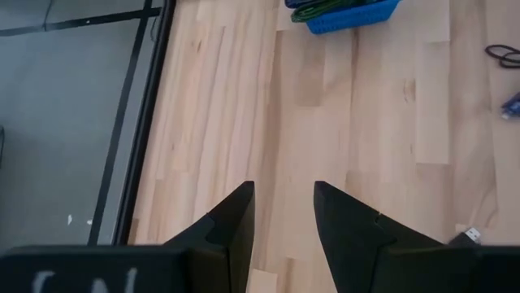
Prompt: Determine the displacement, expressed in the gripper frame, that brings the fingertips to the basket at (367, 15).
Response: 15.2 cm to the right, 11.2 cm up, 35.6 cm forward

